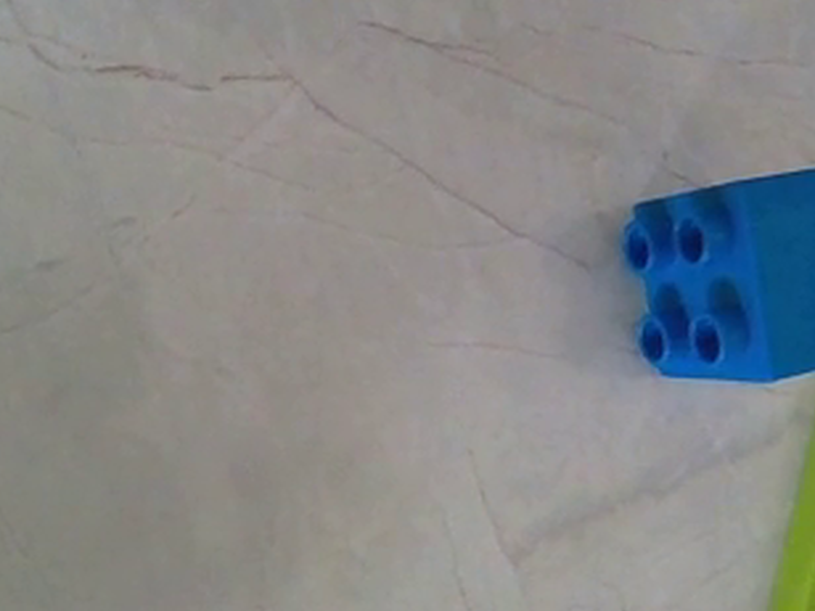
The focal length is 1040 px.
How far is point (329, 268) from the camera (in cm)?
16.3
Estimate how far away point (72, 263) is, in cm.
14.8
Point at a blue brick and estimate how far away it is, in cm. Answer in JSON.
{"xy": [742, 276], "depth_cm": 16.0}
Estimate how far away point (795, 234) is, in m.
0.161
